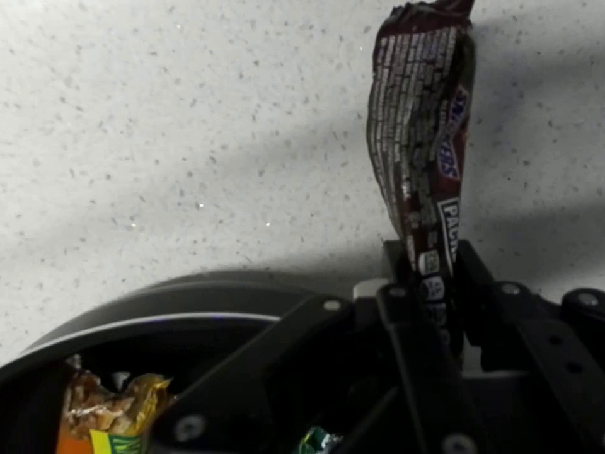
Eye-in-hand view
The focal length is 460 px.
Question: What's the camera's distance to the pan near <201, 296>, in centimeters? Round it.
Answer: 18

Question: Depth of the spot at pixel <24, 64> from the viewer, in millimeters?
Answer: 192

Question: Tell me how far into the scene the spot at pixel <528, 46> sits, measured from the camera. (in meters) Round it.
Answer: 0.19

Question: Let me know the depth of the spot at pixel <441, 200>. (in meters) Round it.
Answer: 0.14

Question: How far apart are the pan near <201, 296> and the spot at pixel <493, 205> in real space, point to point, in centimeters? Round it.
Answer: 14

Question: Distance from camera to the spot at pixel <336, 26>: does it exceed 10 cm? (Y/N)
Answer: Y

